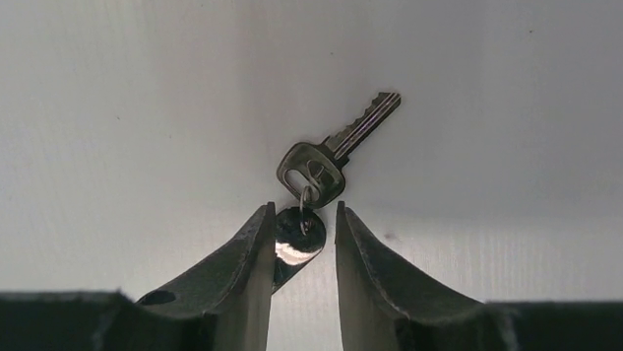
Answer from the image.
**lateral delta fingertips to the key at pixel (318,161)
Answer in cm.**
Right 0.5 cm

